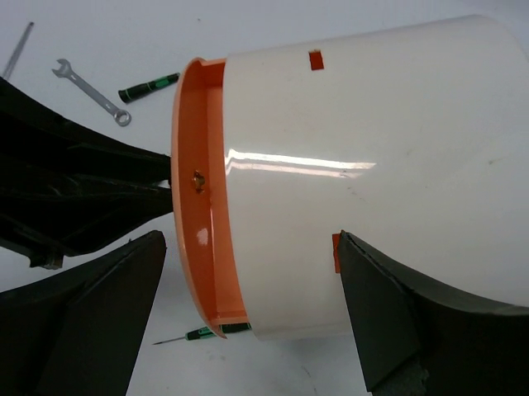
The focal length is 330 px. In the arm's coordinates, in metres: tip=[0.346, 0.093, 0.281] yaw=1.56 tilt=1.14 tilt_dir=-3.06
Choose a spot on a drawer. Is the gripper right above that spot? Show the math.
Drawer: pixel (202, 206)
Going straight down, the gripper lands at: (259, 244)
Gap right in the picture ≈ -0.046 m
Gap up in the picture ≈ 0.030 m
Picture right, in the arm's axes = (cos(yaw), sin(yaw)) = (cos(1.56), sin(1.56)) = (0.011, 1.000)
Picture up, in the arm's axes = (-sin(yaw), cos(yaw)) = (-1.000, 0.011)
Move = gap right · picture right + gap up · picture up = -0.046 · (0.011, 1.000) + 0.030 · (-1.000, 0.011) = (-0.031, -0.046) m
Goal = tip + move = (0.346, 0.093) + (-0.031, -0.046) = (0.315, 0.047) m
Length of the move = √((-0.031)² + (-0.046)²) = 0.055 m
Lined up (within 0.02 m)? 0.055 ≥ 0.02, so no
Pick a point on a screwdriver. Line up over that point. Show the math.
Screwdriver: pixel (149, 85)
Going straight down, the gripper lands at: (259, 244)
Gap right in the picture ≈ -0.220 m
Gap up in the picture ≈ 0.269 m
Picture right, in the arm's axes = (cos(yaw), sin(yaw)) = (cos(1.56), sin(1.56)) = (0.011, 1.000)
Picture up, in the arm's axes = (-sin(yaw), cos(yaw)) = (-1.000, 0.011)
Move = gap right · picture right + gap up · picture up = -0.220 · (0.011, 1.000) + 0.269 · (-1.000, 0.011) = (-0.271, -0.217) m
Goal = tip + move = (0.346, 0.093) + (-0.271, -0.217) = (0.075, -0.124) m
Length of the move = √((-0.271)² + (-0.217)²) = 0.347 m
Lined up before moving (within 0.02 m)? 0.347 ≥ 0.02, so no
